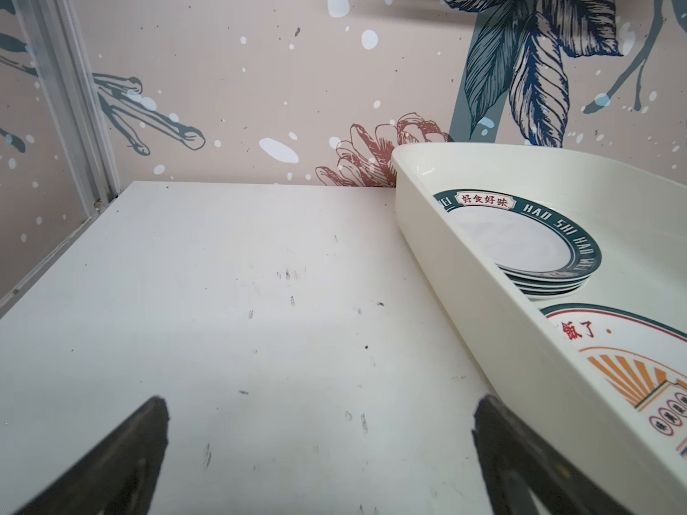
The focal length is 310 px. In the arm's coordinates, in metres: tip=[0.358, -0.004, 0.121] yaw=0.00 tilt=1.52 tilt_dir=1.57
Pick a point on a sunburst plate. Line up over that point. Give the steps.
Sunburst plate: pixel (666, 394)
Spot straight below the gripper: below the picture
Error right in the picture ≈ 0.250 m
Error up in the picture ≈ 0.079 m
Picture right, in the arm's axes = (cos(yaw), sin(yaw)) = (cos(0.00), sin(0.00)) = (1.000, 0.000)
Picture up, in the arm's axes = (-sin(yaw), cos(yaw)) = (0.000, 1.000)
Move = error right · picture right + error up · picture up = 0.250 · (1.000, 0.000) + 0.079 · (0.000, 1.000) = (0.250, 0.079) m
New position = tip + move = (0.358, -0.004) + (0.250, 0.079) = (0.608, 0.075) m
Distance to move = √(0.250² + 0.079²) = 0.262 m
Lined up before the move (within 0.02 m)? 0.262 ≥ 0.02, so no
